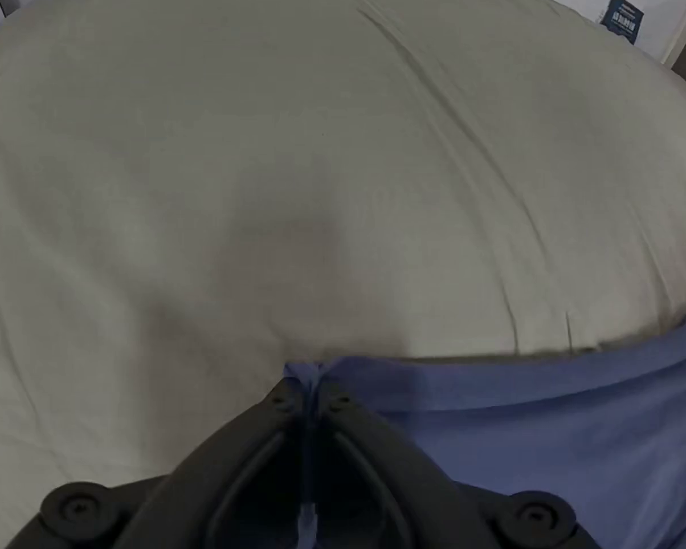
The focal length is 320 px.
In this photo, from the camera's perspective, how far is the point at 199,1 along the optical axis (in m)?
0.251

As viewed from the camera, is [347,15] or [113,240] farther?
[347,15]

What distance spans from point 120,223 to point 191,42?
0.608ft

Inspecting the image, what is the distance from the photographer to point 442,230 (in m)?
0.145

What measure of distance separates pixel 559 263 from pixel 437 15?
309 millimetres

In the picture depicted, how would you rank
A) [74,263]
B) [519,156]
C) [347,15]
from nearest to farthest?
[74,263]
[519,156]
[347,15]

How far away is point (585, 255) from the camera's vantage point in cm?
15.2

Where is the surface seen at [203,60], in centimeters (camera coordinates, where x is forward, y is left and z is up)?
(18.8, 10.1, 15.8)

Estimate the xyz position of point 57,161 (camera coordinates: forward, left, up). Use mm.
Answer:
(138, 175, 67)

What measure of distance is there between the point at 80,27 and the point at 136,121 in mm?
304

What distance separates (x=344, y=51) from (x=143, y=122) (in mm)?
155

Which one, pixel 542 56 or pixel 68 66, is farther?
pixel 542 56

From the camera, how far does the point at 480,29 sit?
27.4cm

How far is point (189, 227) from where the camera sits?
130mm

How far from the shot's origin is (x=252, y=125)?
16.0cm

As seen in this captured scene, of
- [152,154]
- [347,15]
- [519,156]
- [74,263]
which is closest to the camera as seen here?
[74,263]

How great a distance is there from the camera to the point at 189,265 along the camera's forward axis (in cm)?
12.3

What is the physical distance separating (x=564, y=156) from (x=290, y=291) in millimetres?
209

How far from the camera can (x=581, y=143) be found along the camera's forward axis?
200 millimetres

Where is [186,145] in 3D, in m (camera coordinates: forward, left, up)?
(0.149, 0.083, 0.068)

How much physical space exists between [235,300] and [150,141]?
11.1 cm

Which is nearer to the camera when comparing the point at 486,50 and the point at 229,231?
the point at 229,231

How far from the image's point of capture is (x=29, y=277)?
0.361 feet
